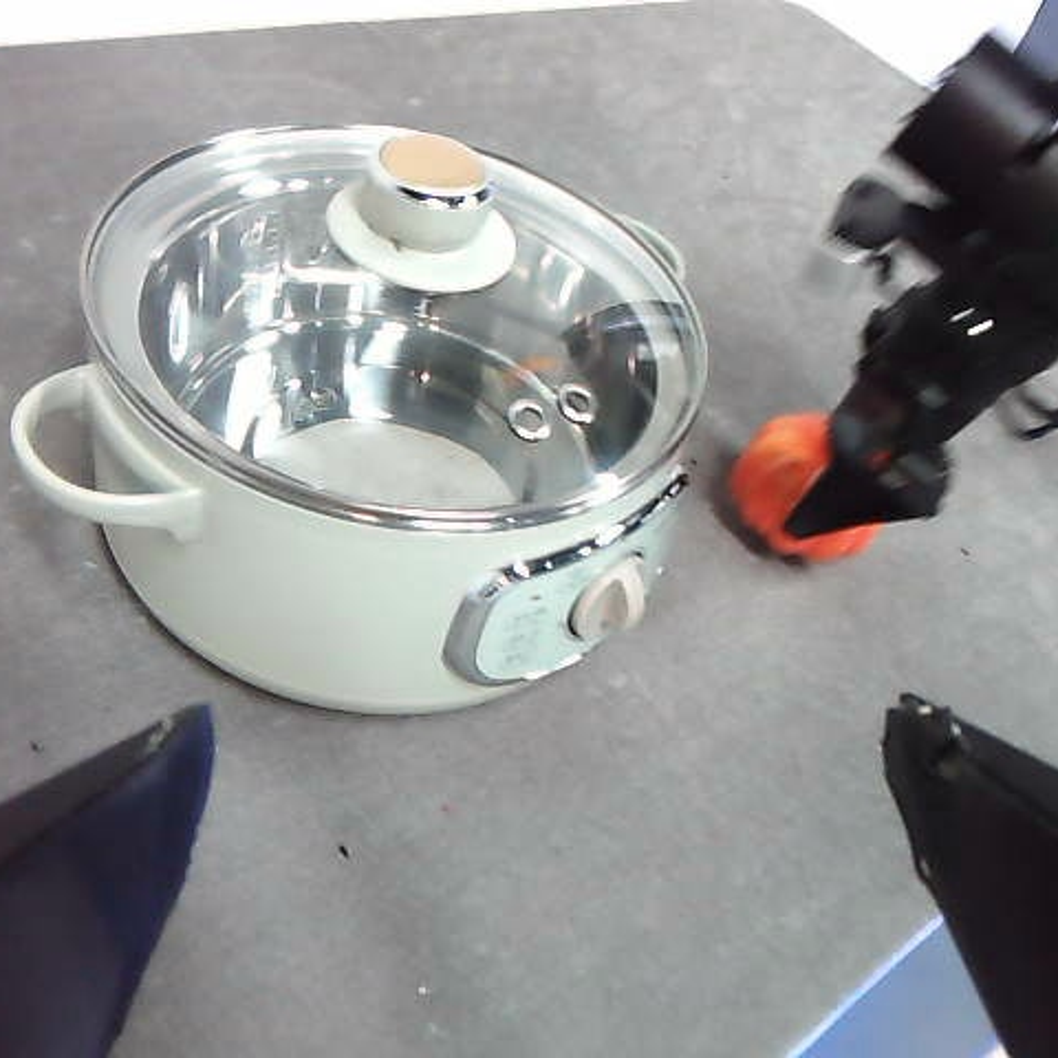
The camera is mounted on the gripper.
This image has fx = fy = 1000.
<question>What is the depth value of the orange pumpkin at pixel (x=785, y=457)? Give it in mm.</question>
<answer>Looks like 505 mm.</answer>
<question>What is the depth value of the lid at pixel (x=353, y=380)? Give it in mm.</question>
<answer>Looks like 509 mm.</answer>
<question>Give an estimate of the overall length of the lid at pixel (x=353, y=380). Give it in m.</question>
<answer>Probably 0.237 m.</answer>
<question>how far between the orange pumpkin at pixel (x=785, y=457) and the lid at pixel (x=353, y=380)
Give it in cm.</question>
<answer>My estimate is 22.2 cm.</answer>
